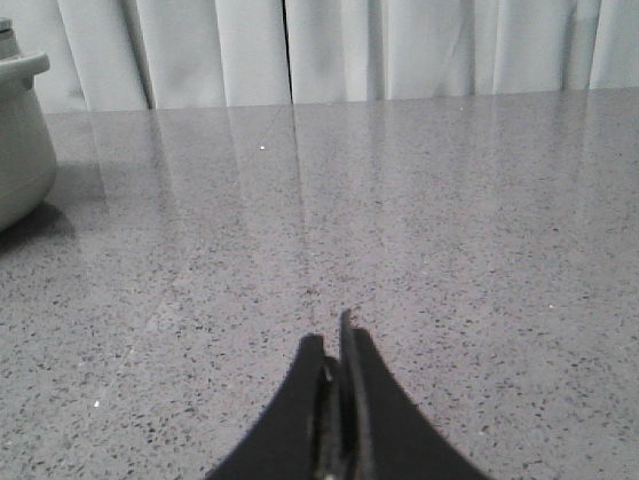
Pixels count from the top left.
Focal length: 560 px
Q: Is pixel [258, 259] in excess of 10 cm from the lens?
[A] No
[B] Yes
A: [B] Yes
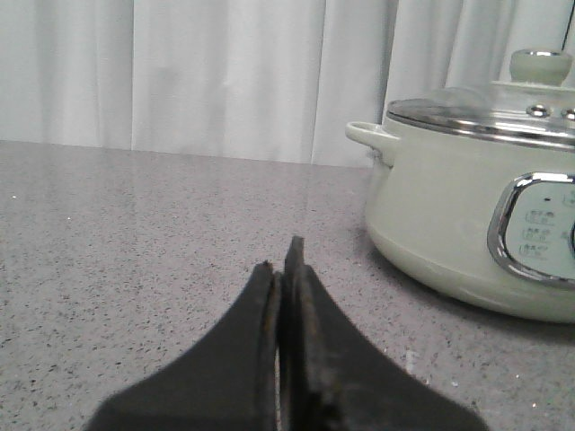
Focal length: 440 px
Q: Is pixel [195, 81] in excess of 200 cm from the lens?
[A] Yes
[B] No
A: [B] No
